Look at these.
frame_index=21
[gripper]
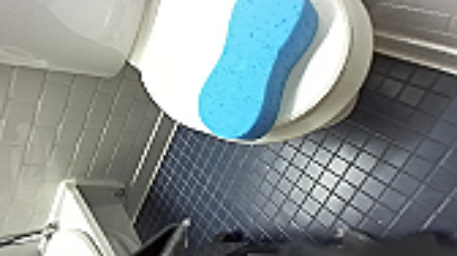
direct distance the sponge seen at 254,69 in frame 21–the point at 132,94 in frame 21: 0.771 m
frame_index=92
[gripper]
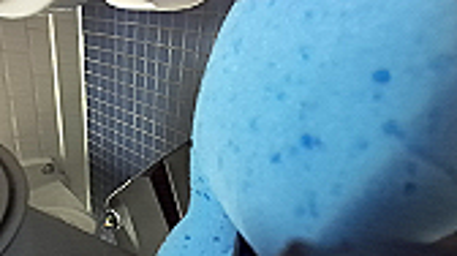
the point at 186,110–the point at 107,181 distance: 0.615 m
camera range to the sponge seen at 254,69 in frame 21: 0.326 m
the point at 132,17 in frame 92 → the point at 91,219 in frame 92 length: 0.723 m
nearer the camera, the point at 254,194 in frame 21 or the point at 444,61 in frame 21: the point at 444,61 in frame 21
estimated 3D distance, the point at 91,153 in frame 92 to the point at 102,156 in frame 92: 0.089 m
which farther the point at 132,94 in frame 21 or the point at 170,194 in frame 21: the point at 170,194 in frame 21
